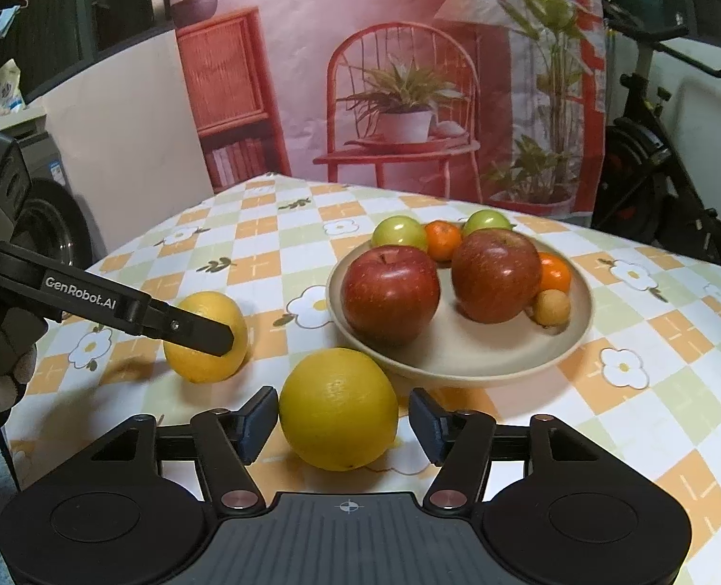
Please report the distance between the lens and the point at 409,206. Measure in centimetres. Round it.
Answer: about 44 cm
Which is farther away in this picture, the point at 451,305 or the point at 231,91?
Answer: the point at 231,91
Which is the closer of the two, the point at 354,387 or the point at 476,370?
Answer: the point at 354,387
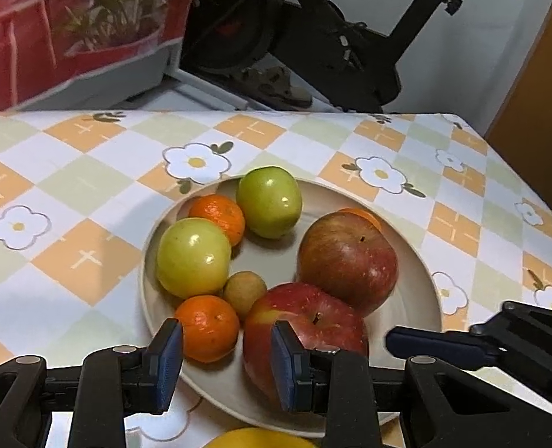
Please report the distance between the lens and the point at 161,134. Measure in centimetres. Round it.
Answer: about 38 cm
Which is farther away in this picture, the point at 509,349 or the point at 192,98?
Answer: the point at 192,98
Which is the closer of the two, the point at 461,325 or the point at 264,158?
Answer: the point at 461,325
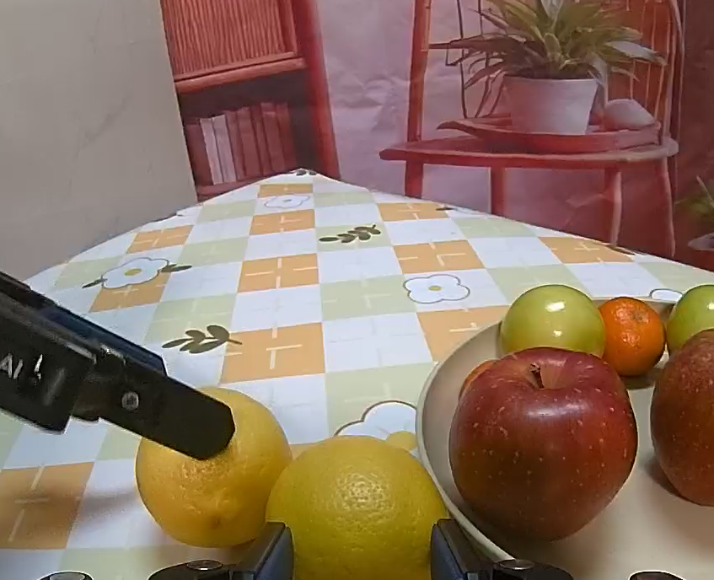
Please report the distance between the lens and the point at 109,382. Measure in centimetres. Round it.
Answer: about 15 cm
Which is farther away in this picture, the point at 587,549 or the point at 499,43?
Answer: the point at 499,43
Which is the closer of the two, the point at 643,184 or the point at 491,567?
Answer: the point at 491,567
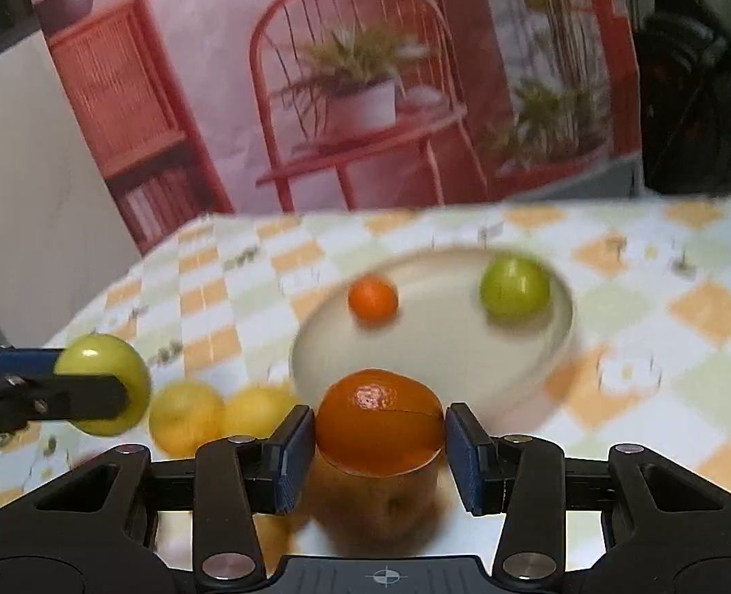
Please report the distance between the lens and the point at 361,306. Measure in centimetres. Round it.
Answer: about 39 cm
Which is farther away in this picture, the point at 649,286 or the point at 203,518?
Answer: the point at 649,286
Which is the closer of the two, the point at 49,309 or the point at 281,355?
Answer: the point at 281,355
